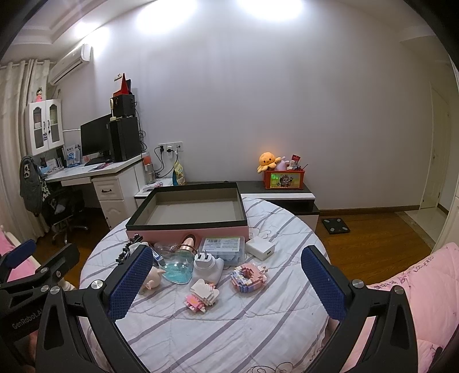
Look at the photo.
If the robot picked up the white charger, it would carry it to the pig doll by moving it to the left in the frame.
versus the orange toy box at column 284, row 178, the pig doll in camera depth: closer
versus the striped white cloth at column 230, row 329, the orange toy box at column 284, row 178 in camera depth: farther
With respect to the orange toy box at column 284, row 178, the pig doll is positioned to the left in the frame.
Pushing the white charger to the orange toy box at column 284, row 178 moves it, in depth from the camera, farther
